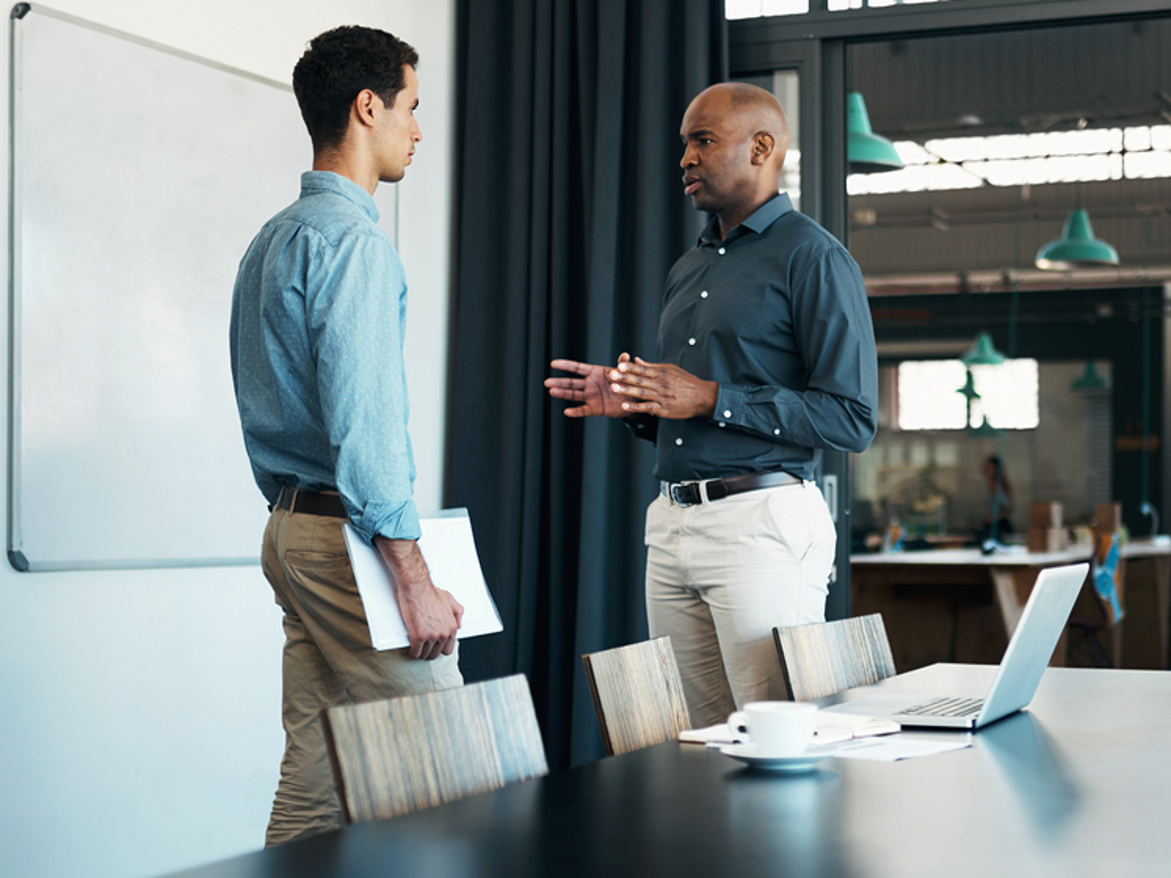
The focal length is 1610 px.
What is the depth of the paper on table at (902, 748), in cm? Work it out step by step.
Edge pixels: (833, 756), (970, 735)
Actual size: about 16.0 cm
Size in the image = sqrt((970 - 833)^2 + (756 - 735)^2) = 139 px
Distance = focal length * actual size / size in the image = 1610 * 16.0 / 139 = 185.3 cm
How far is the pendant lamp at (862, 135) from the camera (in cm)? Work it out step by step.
Edge pixels: (853, 91), (853, 173)
Actual size: about 32.0 cm
Size in the image = 173 - 91 = 82 px
Distance = focal length * actual size / size in the image = 1610 * 32.0 / 82 = 628.3 cm
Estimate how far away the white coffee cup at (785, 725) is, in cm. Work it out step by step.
Edge pixels: (743, 712), (818, 711)
Actual size: about 8.0 cm
Size in the image = sqrt((818 - 743)^2 + (712 - 711)^2) = 75 px
Distance = focal length * actual size / size in the image = 1610 * 8.0 / 75 = 171.7 cm
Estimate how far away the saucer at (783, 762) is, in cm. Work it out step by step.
Edge pixels: (718, 751), (832, 756)
Actual size: about 12.2 cm
Size in the image = sqrt((832 - 718)^2 + (756 - 751)^2) = 114 px
Distance = focal length * actual size / size in the image = 1610 * 12.2 / 114 = 172.3 cm
